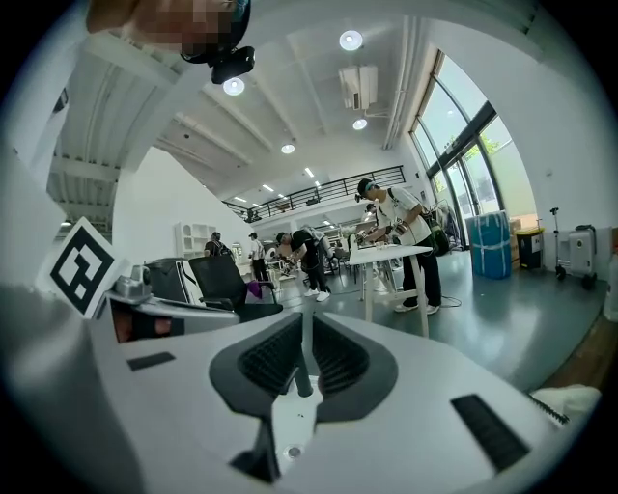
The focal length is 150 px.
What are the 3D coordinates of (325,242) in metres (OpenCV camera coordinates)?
(0.278, -0.007, 2.355)

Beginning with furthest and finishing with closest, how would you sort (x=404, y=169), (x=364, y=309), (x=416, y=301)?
(x=404, y=169)
(x=364, y=309)
(x=416, y=301)

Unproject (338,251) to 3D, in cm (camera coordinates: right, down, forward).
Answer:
(77.2, 21.6, 374.2)

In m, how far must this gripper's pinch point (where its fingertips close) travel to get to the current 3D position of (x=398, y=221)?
1.445

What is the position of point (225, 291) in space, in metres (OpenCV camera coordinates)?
(-0.716, 0.420, 1.117)

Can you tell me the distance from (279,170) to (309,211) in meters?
2.535

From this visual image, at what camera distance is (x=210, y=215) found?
3215 mm

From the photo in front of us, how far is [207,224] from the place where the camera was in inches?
121.50

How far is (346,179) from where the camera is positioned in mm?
5528

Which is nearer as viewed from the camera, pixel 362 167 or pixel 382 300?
pixel 382 300

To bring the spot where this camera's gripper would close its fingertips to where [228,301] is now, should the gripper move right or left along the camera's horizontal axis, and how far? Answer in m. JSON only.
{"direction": "left", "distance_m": 0.494}

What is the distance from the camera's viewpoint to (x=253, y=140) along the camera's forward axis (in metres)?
5.231

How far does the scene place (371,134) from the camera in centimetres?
493.7

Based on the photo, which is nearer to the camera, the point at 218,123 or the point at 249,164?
the point at 218,123

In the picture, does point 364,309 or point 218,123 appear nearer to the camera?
point 364,309

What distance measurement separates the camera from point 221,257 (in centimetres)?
130.4

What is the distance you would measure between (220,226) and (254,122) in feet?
13.769

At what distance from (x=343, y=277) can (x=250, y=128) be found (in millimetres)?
6045

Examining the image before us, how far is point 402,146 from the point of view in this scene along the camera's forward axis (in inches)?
166.87

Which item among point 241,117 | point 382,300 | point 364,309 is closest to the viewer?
point 382,300

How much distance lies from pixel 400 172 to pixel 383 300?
5.894m

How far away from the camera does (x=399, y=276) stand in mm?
2525

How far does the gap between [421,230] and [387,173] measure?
5024mm

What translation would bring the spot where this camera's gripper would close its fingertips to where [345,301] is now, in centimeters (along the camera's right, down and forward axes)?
(53.7, 80.1, 189.8)

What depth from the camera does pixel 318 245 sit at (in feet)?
7.600

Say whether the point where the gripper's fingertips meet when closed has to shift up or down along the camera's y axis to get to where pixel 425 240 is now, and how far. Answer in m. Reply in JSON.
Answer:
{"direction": "up", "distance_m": 0.076}

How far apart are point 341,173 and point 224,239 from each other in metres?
5.003
